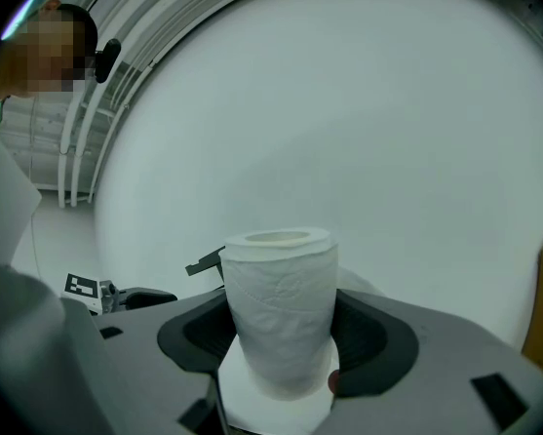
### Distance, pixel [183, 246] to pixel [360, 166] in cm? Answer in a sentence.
A string stretched from pixel [183, 246] to pixel [360, 166] would measure 52 cm.

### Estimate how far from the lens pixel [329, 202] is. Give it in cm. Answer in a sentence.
In this image, the depth of pixel [329, 202] is roughly 27 cm.

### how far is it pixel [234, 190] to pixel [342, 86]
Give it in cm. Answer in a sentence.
Pixel [342, 86] lies at a distance from pixel [234, 190] of about 35 cm.

